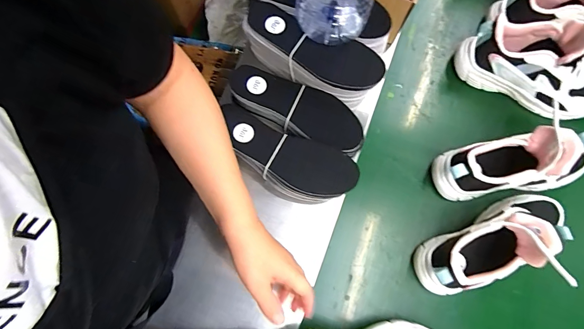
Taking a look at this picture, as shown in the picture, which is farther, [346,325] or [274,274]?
[346,325]

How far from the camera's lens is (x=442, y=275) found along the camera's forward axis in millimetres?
432

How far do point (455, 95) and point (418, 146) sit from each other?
120 millimetres

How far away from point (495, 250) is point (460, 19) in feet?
1.43

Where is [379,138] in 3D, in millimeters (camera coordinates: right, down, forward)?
(146, -44, 571)

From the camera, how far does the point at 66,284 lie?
22.2 cm

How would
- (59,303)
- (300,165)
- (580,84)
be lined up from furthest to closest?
(580,84), (300,165), (59,303)

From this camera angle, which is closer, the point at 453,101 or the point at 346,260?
the point at 346,260

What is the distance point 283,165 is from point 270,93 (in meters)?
0.11

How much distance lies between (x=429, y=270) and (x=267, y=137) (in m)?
0.29

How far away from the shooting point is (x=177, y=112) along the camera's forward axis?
0.34 metres

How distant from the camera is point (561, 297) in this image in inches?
19.94

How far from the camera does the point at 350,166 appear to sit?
467mm

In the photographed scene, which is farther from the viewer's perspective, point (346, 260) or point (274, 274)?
point (346, 260)

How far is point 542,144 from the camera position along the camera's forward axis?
0.46m

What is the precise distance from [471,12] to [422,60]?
0.16 metres

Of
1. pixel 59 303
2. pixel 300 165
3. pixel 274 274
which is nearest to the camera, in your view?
pixel 59 303

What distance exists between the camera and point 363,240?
1.720ft

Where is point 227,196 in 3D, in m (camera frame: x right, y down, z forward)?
(-0.065, 0.032, 0.350)

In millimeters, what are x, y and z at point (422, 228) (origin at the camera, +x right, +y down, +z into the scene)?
(203, 100, 531)

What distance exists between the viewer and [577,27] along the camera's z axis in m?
0.48

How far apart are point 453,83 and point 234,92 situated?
386 mm

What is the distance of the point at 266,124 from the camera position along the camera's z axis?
49.4 cm
